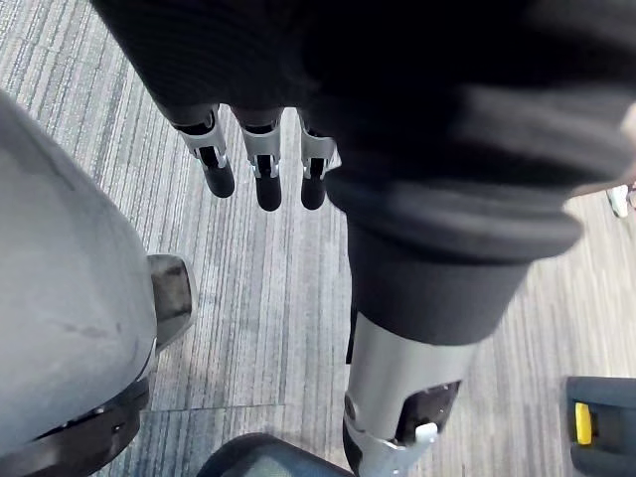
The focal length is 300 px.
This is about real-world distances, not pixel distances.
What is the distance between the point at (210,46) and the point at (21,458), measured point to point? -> About 11.2 cm.
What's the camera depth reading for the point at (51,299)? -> About 7.4 cm.
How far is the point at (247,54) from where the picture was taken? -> About 6.2 cm.
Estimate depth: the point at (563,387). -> About 85.8 cm.
